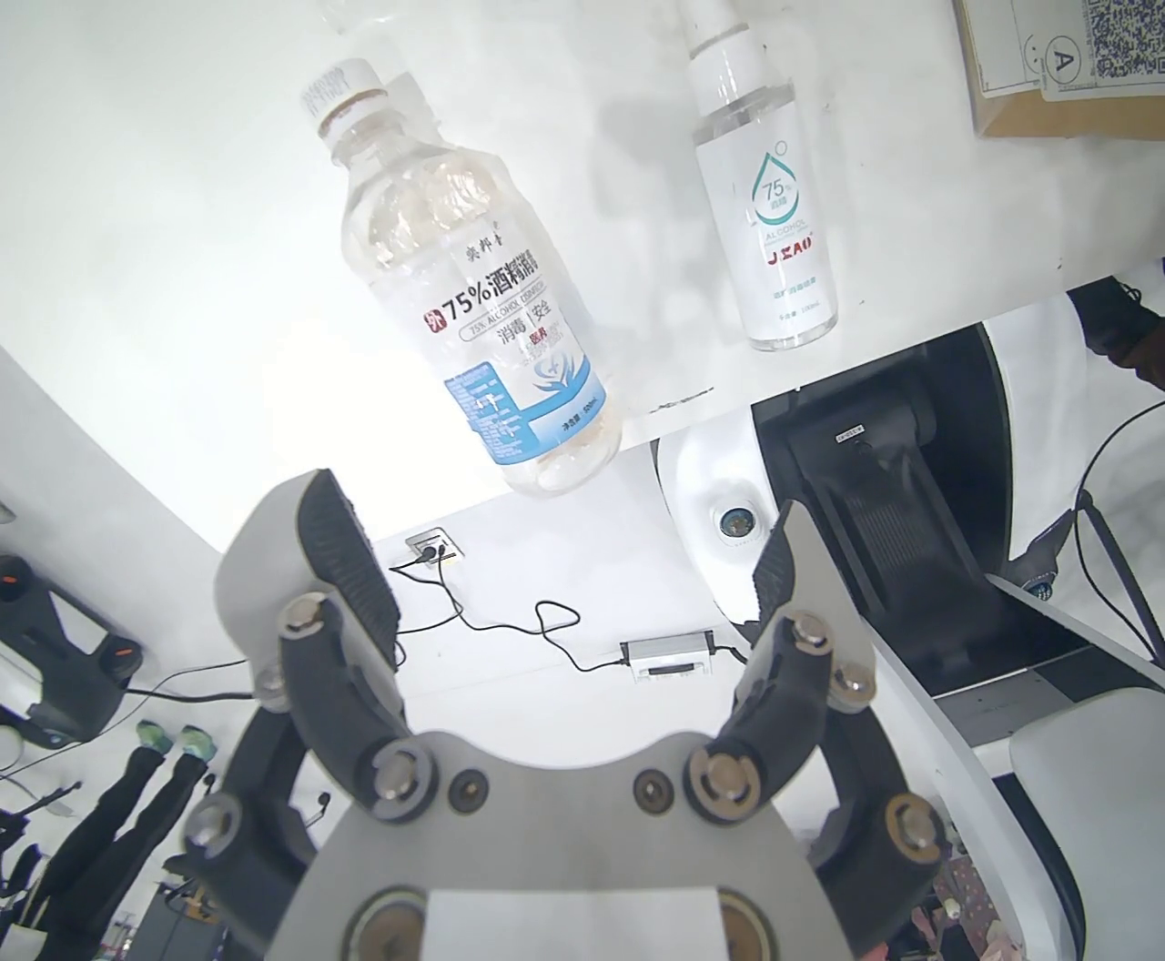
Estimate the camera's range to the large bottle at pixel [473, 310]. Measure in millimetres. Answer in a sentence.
I'd say 161 mm.

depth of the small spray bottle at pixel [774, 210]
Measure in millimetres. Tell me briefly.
Close to 159 mm.

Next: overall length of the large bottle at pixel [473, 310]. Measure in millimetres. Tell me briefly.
Somewhere around 183 mm.

